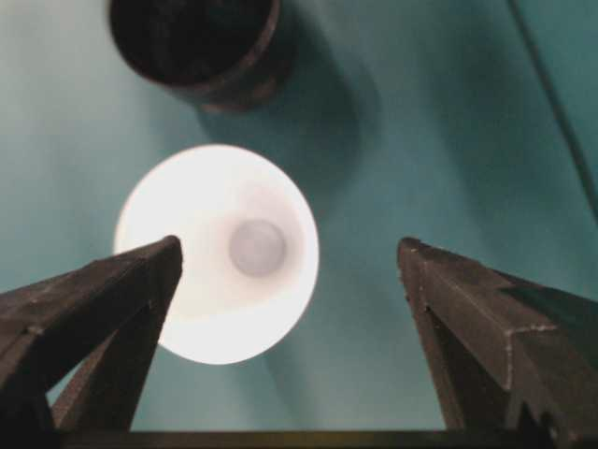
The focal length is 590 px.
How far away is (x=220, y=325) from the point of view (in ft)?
0.80

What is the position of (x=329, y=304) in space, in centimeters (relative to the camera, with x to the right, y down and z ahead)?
(0.9, 2.5, 28.5)

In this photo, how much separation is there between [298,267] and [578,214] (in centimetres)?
13.5

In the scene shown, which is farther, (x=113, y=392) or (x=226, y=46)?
(x=226, y=46)

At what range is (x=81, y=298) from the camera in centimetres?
7.7

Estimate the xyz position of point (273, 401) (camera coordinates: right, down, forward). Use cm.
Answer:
(-1.9, 7.4, 29.0)

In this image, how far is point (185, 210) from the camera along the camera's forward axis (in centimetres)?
25.3

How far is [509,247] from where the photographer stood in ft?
0.90

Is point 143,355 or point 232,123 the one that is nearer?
point 143,355

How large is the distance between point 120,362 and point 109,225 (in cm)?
20.9

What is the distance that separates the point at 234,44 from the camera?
28.5 cm

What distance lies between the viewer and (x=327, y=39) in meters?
0.28

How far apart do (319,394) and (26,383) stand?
0.23 m

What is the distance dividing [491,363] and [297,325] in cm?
21.6

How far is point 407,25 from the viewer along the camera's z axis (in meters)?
0.28

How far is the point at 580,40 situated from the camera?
0.879ft

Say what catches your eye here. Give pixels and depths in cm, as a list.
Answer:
- paper cup (217, 252): 28.1 cm

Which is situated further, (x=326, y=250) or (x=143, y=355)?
(x=326, y=250)
